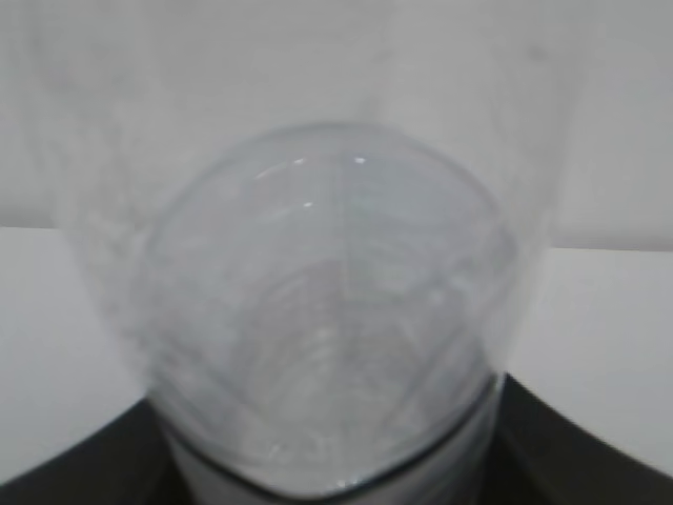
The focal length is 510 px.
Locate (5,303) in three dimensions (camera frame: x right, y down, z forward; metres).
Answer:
(-0.179, 0.038, 0.280)

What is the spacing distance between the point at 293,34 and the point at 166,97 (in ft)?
0.29

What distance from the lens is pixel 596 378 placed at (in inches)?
9.12

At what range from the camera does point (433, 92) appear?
29.1cm

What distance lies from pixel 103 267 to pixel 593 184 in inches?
11.57

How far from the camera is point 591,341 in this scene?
250 mm

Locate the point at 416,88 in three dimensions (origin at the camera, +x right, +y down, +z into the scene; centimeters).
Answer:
(4.4, -8.1, 29.1)

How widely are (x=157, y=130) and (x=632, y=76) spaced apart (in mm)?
272

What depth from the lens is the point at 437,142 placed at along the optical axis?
12.25 inches

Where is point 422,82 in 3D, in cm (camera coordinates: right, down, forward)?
(4.6, -8.4, 28.9)

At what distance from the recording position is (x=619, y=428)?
0.21 m

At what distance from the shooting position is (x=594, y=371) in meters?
0.23

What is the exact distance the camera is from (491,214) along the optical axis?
1.050ft

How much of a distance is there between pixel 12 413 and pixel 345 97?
226 mm

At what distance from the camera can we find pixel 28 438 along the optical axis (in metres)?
0.21

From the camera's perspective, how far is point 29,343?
255 mm

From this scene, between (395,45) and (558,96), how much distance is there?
93mm
